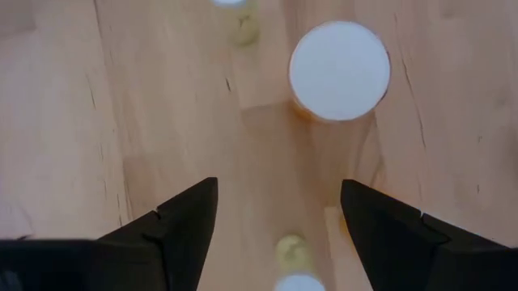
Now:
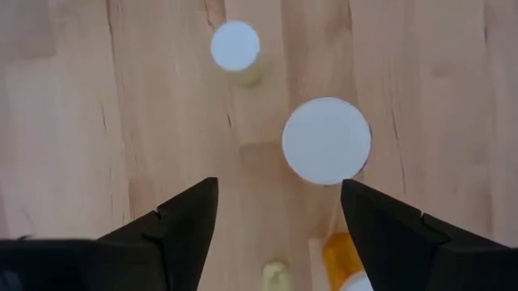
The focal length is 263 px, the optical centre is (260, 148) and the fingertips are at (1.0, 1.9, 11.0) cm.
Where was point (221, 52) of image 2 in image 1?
out of view
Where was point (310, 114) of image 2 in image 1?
[318, 42]
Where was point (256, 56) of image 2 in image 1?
out of view
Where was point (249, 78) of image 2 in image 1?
[246, 35]
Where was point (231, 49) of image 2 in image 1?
out of view
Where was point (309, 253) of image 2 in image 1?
[326, 223]
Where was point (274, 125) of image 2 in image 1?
[276, 85]
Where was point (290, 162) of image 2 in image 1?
[300, 100]
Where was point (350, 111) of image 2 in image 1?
[364, 34]
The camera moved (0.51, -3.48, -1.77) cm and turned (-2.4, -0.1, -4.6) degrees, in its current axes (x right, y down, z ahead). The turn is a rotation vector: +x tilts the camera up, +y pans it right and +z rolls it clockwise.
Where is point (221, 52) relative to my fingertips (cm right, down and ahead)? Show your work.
Same point in image 1: out of view, so can't triangulate
Estimated depth ≈ 14.3 cm
Right of the camera = (x - centre x) · depth / focal length = (221 - 260) · 14.3 / 263 = -2.1 cm
Down from the camera = (y - centre y) · depth / focal length = (52 - 148) · 14.3 / 263 = -5.2 cm
From the fingertips = (right, down, depth) - fingertips = (-2.1, -5.2, 14.3) - (1.0, 1.9, 11.0) = (-3.1, -7.1, 3.3) cm
Between the fingers? no
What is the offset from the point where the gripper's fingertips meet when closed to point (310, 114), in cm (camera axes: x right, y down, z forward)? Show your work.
Same point in image 1: (318, 42)
Lens distortion: small
Without the rotation = (318, 42) rotated by (2.4, 0.1, 4.6) degrees = (328, 34)
Parallax in y = 34 - 114 = -80 px
Pixels from centre = 34 - 148 = -114 px
Depth = (focal length · move down - pixels from centre · move ahead) / parallax = (263 · (-3.48) - (-114) · (-1.77)) / (-80) = (-915.24 - 201.78) / (-80) = -1117.02 / (-80) = 14.0 cm
Right of the camera = (x - centre x) · depth / focal length = (310 - 260) · 14.0 / 263 = 2.7 cm
Down from the camera = (y - centre y) · depth / focal length = (114 - 148) · 14.0 / 263 = -1.8 cm
From the fingertips = (right, down, depth) - fingertips = (2.7, -1.8, 14.0) - (1.0, 1.9, 11.0) = (1.7, -3.7, 3.0) cm
Between the fingers? no
